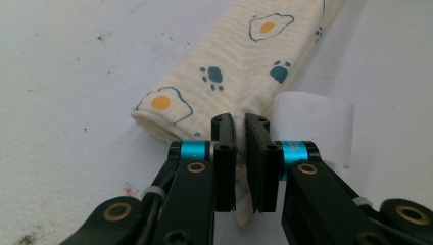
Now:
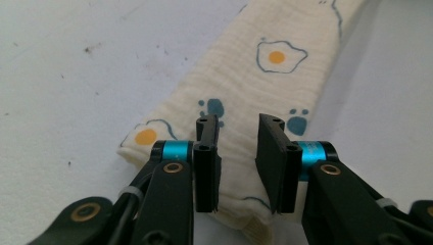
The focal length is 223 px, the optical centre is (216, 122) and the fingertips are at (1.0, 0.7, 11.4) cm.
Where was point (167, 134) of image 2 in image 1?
[178, 100]
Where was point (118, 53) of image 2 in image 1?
[128, 40]
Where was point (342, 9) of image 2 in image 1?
out of view
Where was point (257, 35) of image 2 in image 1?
[249, 14]
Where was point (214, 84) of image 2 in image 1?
[213, 55]
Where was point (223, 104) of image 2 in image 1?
[221, 72]
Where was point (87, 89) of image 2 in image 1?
[100, 69]
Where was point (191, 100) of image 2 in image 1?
[194, 68]
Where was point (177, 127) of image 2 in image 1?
[185, 91]
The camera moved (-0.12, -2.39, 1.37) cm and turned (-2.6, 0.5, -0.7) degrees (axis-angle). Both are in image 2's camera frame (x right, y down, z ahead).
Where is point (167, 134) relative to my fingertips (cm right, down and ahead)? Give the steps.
Same point in image 1: (178, 100)
Lens distortion: small
Without the rotation = (178, 100) rotated by (2.6, -0.5, 0.7) degrees = (176, 89)
Shift in y = 89 - 134 = -45 px
Pixels from centre = 89 - 122 = -33 px
Depth = (focal length · move down - pixels from centre · move ahead) / shift = (223 · (-2.39) - (-33) · 1.37) / (-45) = (-532.97 - (-45.21)) / (-45) = -487.76 / (-45) = 10.8 cm
Right of the camera = (x - centre x) · depth / focal length = (167 - 216) · 10.8 / 223 = -2.4 cm
Down from the camera = (y - centre y) · depth / focal length = (134 - 122) · 10.8 / 223 = 0.6 cm
From the fingertips = (right, down, depth) - fingertips = (-2.4, 0.6, 10.8) - (1.0, 0.7, 11.4) = (-3.4, -0.1, -0.6) cm
Would closing now pinch that exact spot? maybe
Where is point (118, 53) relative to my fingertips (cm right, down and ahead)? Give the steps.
Same point in image 1: (128, 40)
Lens distortion: small
Without the rotation = (128, 40) rotated by (2.6, -0.5, 0.7) degrees = (125, 27)
Shift in y = 27 - 53 = -26 px
Pixels from centre = 27 - 122 = -95 px
Depth = (focal length · move down - pixels from centre · move ahead) / shift = (223 · (-2.39) - (-95) · 1.37) / (-26) = (-532.97 - (-130.15)) / (-26) = -402.82 / (-26) = 15.5 cm
Right of the camera = (x - centre x) · depth / focal length = (118 - 216) · 15.5 / 223 = -6.8 cm
Down from the camera = (y - centre y) · depth / focal length = (53 - 122) · 15.5 / 223 = -4.8 cm
From the fingertips = (right, down, depth) - fingertips = (-6.8, -4.8, 15.5) - (1.0, 0.7, 11.4) = (-7.8, -5.5, 4.1) cm
Would closing now pinch that exact spot? no
